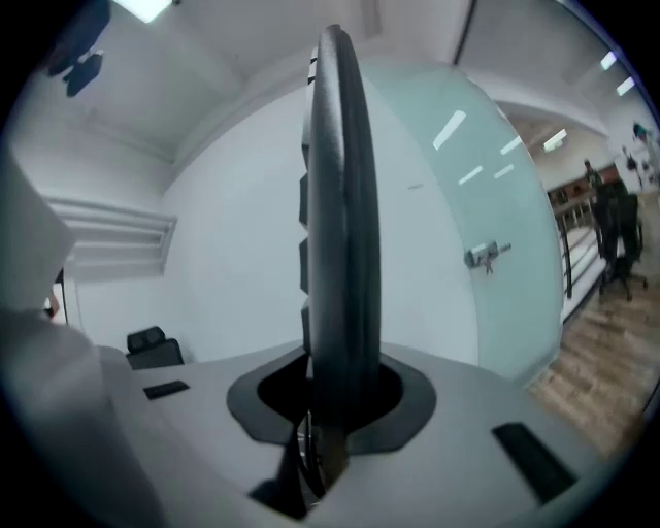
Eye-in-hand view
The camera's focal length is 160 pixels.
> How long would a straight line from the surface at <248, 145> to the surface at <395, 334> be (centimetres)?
153.0
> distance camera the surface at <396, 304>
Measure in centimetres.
71.1
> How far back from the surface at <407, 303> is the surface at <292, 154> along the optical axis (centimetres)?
12.1
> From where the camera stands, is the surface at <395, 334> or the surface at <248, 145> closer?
surface at <395, 334>
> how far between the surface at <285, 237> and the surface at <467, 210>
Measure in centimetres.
97.3
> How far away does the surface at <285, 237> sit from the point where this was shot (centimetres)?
84.0
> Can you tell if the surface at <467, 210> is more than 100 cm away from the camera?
Nope
